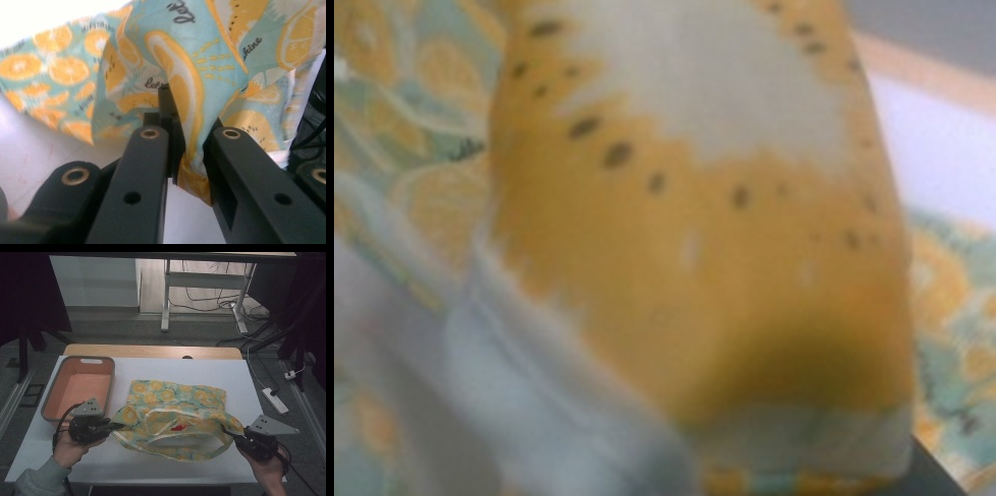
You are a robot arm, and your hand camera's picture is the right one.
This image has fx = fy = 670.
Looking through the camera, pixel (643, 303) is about 57mm away.
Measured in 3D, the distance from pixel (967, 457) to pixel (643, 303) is 248mm.
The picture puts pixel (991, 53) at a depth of 1724mm.
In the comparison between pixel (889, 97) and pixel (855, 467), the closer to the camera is pixel (855, 467).
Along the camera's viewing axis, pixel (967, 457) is 261mm out.
